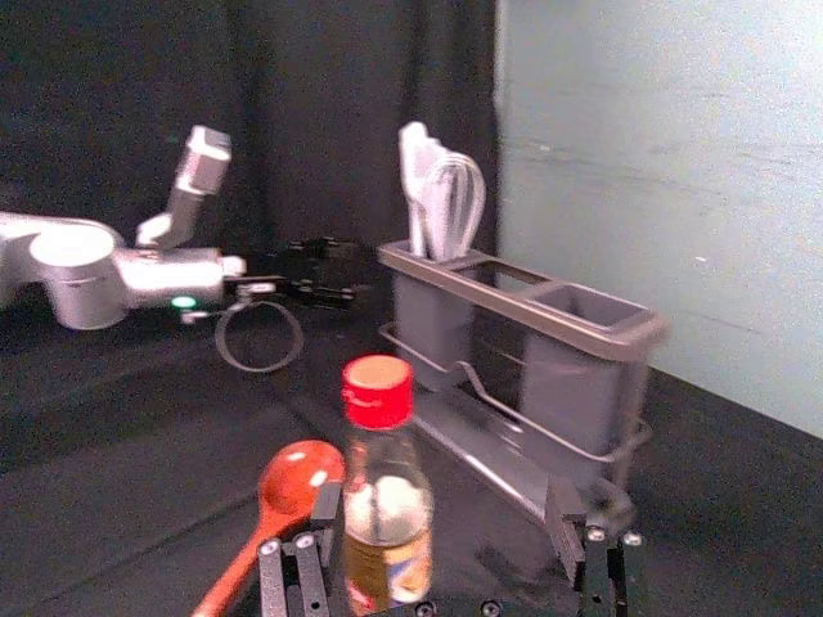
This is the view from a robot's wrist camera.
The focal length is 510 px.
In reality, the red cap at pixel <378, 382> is 3.1 cm wide.
